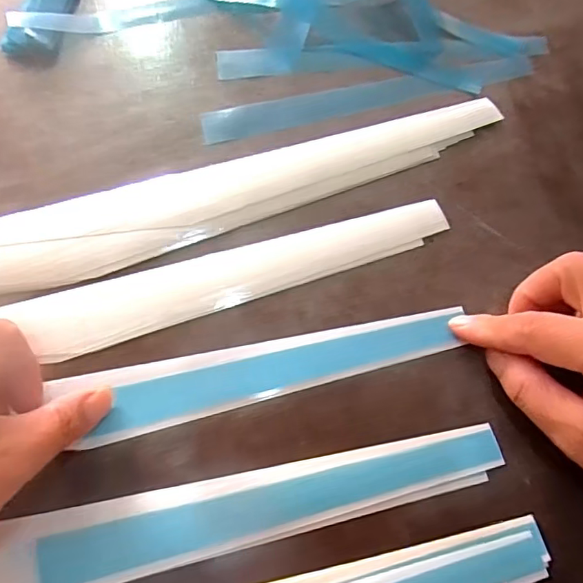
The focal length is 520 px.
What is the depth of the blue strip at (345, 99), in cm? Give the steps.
Opposite edges: (202, 129), (532, 66)
Actual size ≈ 20.6 cm
Apparent size = √((532 - 202)² + (129 - 66)²) = 336 px
Depth = focal length × actual size / apparent size = 520 × 20.6 / 336 = 31.9 cm
